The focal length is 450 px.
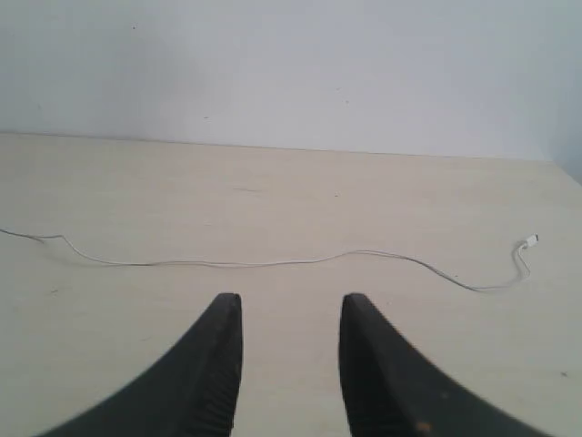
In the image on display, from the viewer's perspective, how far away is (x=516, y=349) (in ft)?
1.227

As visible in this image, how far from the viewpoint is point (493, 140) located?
0.687 m

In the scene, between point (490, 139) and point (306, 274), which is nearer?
point (306, 274)

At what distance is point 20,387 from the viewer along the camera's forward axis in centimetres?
32.0

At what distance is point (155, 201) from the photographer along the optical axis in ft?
1.786

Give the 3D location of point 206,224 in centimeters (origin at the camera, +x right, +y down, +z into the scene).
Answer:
(-9.4, 2.6, 50.8)

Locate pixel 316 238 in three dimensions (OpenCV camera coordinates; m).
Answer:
(0.030, 0.041, 0.495)

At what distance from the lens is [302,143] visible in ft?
2.293

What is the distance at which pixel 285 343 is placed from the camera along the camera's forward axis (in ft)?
1.201

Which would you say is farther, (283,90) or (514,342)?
(283,90)

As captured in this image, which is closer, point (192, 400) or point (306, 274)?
point (192, 400)

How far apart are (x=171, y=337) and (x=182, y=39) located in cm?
42.1

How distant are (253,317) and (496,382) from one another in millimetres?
198

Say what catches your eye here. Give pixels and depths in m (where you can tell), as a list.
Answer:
- plug (532, 240): 0.513 m
- cable (274, 262)

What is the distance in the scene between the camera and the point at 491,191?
2.012 feet

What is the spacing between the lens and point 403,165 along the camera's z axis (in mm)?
675

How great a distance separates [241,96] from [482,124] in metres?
0.360
